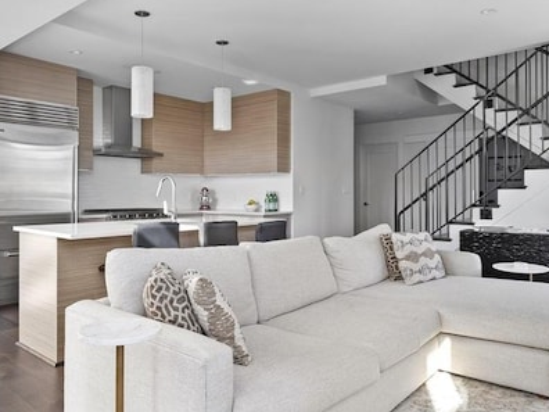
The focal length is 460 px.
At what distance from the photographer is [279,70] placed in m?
5.83

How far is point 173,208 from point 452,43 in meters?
4.31

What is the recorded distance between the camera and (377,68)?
574 centimetres

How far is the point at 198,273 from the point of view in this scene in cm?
210

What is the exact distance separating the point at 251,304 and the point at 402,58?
3.95 m

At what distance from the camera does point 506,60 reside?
6.31m

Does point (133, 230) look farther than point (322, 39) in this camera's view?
No

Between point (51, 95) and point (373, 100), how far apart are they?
4.36 metres

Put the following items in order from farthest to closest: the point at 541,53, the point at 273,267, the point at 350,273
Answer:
1. the point at 541,53
2. the point at 350,273
3. the point at 273,267

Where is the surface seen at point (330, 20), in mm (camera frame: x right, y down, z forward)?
(519, -1683, 4226)

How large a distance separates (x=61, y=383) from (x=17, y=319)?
192 centimetres

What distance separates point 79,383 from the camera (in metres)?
2.05

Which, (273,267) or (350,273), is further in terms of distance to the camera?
(350,273)

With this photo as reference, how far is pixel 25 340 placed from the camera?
3.62m

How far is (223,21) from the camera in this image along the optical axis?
4.29 m

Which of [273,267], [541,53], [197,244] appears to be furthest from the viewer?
[541,53]

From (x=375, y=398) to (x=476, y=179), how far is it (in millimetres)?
6444

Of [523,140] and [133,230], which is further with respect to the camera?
[523,140]

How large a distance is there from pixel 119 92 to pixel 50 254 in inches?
145

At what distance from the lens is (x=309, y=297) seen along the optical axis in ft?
9.64

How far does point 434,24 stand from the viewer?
14.1 ft

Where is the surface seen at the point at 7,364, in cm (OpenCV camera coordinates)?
(-182, 109, 324)

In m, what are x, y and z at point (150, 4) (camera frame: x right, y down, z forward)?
(-1.02, -1.66, 3.94)
